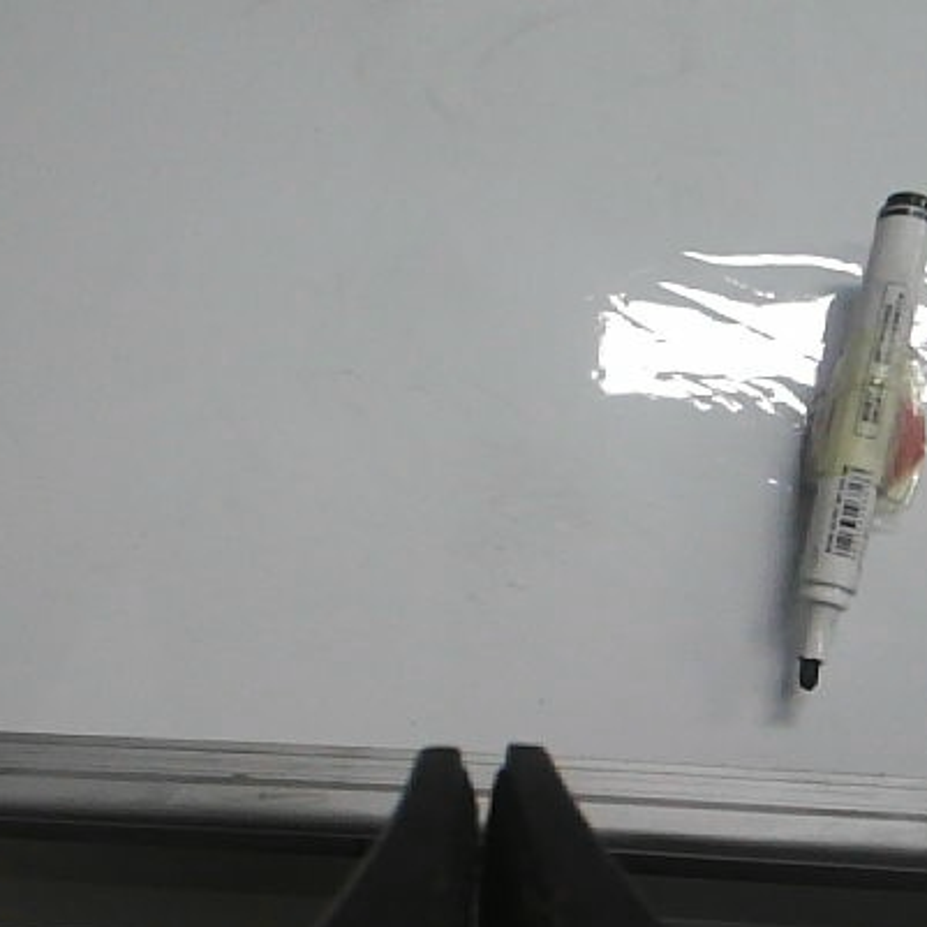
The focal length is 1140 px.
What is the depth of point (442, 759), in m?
0.118
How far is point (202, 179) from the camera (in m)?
0.342
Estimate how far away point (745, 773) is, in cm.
28.7
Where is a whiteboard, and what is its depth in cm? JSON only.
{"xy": [204, 389], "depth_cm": 32.1}
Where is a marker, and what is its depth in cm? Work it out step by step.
Location: (854, 447)
Opposite edges: (811, 688), (895, 196)
Size in pixels = √((895 - 811)² + (688 - 196)²) = 499 px
Actual size ≈ 13.3 cm
Distance from the camera = focal length · actual size / size in pixels = 1140 · 13.3 / 499 = 30.4 cm
